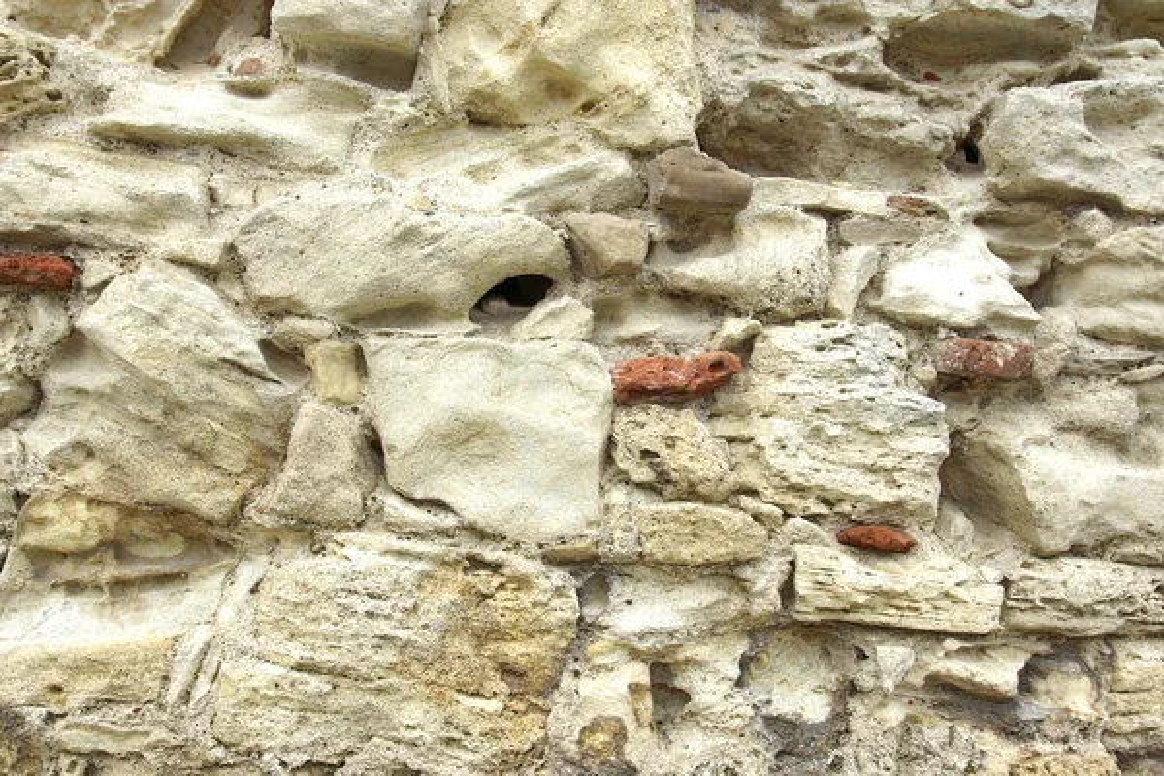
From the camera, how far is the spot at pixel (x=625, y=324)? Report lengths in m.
The spot at pixel (x=625, y=324) sits about 1.76 m away.
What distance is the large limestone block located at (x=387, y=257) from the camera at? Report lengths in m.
It's 1.66 m away.
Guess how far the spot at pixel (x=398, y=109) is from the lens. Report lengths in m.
Roughly 1.76 m.
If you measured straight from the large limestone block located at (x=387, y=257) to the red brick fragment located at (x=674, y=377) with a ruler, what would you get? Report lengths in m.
About 0.42 m.
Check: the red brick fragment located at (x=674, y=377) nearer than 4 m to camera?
Yes
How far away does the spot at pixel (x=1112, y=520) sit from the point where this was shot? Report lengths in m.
About 1.77 m.
